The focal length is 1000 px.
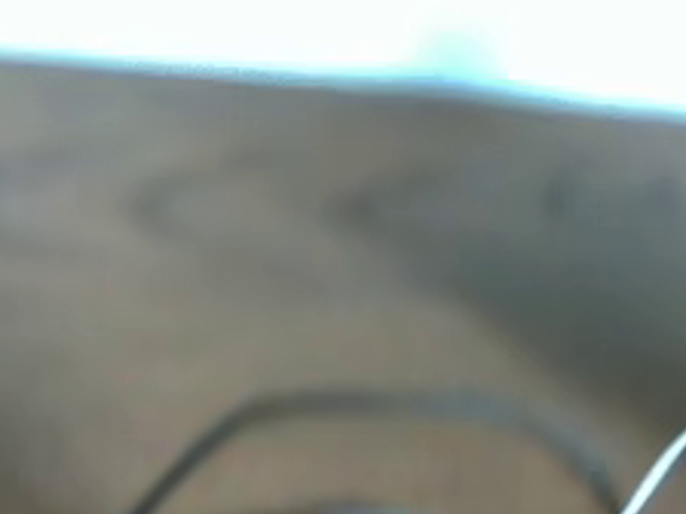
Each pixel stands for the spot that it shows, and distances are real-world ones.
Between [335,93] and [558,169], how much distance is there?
0.142 m

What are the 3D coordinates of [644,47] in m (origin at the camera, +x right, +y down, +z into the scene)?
(0.186, -0.129, 0.632)

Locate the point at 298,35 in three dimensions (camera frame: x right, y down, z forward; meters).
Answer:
(-0.024, -0.116, 0.537)

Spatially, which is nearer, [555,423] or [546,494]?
[546,494]

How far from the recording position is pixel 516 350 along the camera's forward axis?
0.481 m

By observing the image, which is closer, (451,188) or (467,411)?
(467,411)

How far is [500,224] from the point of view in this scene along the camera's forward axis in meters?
0.540

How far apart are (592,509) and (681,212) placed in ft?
0.824

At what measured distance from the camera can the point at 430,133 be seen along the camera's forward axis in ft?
1.873

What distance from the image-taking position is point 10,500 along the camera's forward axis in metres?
0.334

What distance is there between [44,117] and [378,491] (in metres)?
0.229

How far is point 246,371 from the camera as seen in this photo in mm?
410

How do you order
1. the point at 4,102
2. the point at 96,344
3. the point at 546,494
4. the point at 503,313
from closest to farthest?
the point at 96,344 → the point at 546,494 → the point at 4,102 → the point at 503,313

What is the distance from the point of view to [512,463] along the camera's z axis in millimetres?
433

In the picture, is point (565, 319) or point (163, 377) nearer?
point (163, 377)

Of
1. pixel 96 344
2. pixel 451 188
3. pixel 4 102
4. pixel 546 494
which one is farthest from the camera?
pixel 451 188

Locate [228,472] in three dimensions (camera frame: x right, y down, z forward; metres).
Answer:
(-0.044, 0.083, 0.375)

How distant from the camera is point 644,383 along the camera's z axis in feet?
1.647

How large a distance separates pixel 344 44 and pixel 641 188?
0.207 meters

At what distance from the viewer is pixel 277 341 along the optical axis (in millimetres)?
427

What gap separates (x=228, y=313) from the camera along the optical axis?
42.6 centimetres

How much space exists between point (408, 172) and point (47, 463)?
0.868ft

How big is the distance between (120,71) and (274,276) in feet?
0.454
